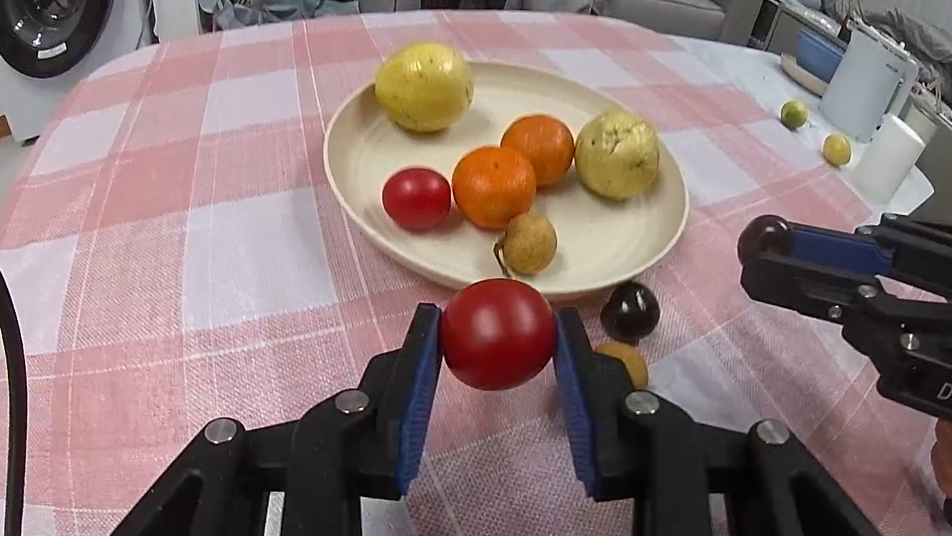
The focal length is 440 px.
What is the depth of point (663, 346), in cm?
18.0
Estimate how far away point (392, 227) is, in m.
0.200
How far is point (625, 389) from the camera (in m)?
0.087
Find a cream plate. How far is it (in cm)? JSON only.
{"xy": [378, 155], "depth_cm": 23.7}
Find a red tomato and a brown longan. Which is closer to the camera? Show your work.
Red tomato: at (498, 332), depth ~ 10.8 cm
Brown longan: at (530, 244), depth ~ 17.9 cm
Depths: 10.8 < 17.9
Answer: red tomato
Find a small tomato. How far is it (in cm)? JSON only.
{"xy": [417, 198], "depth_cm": 18.7}
